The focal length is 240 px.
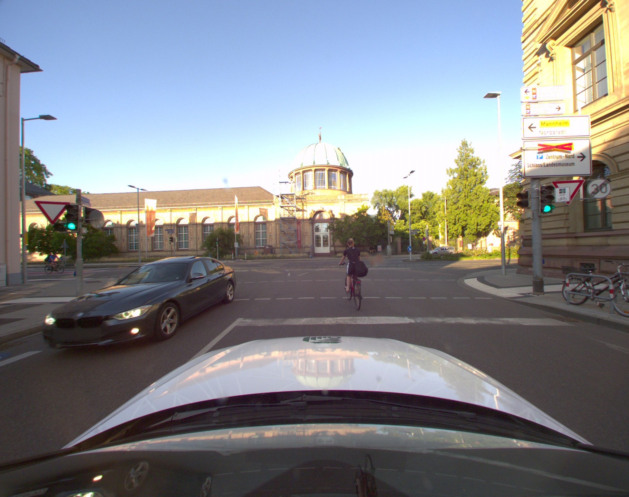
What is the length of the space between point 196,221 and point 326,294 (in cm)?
4235

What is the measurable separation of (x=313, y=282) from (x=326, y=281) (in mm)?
660

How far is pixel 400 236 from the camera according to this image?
42.0m

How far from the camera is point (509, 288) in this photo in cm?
841

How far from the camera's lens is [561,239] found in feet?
31.1

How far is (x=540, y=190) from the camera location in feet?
33.9

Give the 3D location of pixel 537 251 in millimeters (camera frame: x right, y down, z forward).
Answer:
(9611, 204, 10368)

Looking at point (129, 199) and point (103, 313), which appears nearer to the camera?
point (103, 313)

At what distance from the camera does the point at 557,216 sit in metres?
9.65

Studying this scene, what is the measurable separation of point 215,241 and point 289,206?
12677 millimetres

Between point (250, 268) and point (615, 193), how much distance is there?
2021 cm

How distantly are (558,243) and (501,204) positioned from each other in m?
2.67

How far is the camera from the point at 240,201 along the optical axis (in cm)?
4306

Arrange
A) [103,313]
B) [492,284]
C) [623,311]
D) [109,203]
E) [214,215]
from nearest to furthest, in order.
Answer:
[103,313] → [623,311] → [492,284] → [214,215] → [109,203]

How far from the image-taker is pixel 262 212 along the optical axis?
42.2 m

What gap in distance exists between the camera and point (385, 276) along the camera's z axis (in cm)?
1275

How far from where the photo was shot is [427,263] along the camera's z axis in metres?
20.1

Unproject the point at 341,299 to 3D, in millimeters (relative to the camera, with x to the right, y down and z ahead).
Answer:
(660, 1542, 6996)

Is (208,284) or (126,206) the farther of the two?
(126,206)

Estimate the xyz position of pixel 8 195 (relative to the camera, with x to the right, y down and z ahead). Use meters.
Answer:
(-15.06, -2.49, 11.43)

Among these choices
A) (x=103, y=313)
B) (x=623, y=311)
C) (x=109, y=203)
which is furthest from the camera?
(x=109, y=203)

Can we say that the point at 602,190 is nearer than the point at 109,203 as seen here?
Yes

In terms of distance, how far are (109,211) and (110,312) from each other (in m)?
54.2
